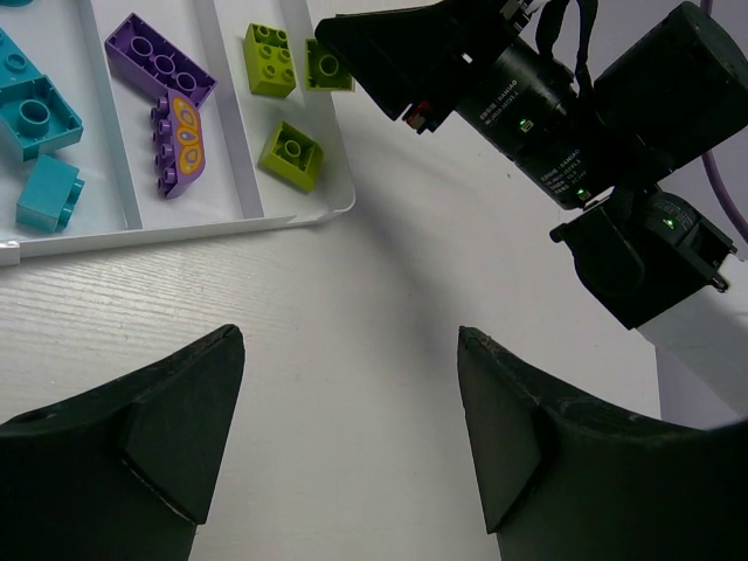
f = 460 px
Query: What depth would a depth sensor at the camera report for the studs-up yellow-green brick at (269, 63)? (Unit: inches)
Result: From the lens, the studs-up yellow-green brick at (269, 63) is about 14.0 inches away.
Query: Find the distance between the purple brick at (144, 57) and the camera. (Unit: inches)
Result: The depth of the purple brick at (144, 57) is 11.5 inches.
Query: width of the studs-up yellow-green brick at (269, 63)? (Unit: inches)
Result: A grasp on the studs-up yellow-green brick at (269, 63) requires a jaw opening of about 1.4 inches.
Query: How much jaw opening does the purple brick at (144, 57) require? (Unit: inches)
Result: Measured across, the purple brick at (144, 57) comes to 1.4 inches.
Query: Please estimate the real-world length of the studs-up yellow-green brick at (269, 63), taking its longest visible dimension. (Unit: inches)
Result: Tip to tip, the studs-up yellow-green brick at (269, 63) measures about 2.1 inches.
